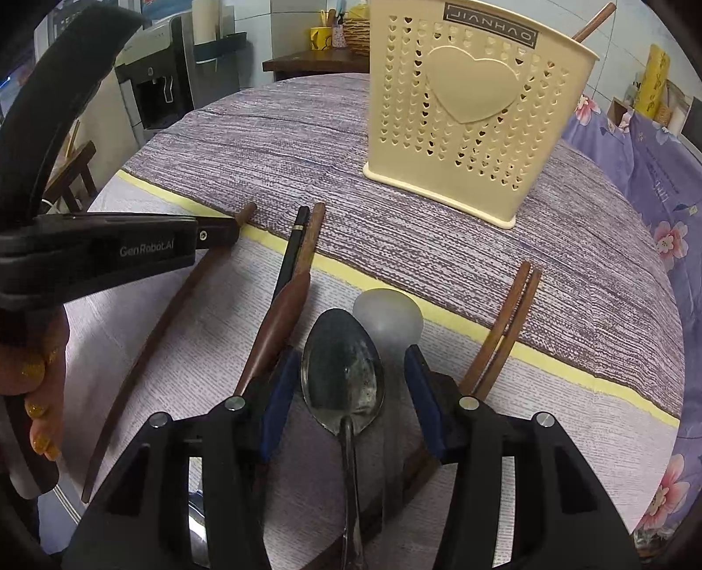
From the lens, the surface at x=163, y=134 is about 27.2 cm away.
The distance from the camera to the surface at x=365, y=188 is 19.9 cm.
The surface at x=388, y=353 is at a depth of 12.6 cm.
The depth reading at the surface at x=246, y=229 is 17.2 cm.
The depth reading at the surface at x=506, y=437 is 6.4 cm.
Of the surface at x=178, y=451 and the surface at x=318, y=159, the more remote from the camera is the surface at x=318, y=159.
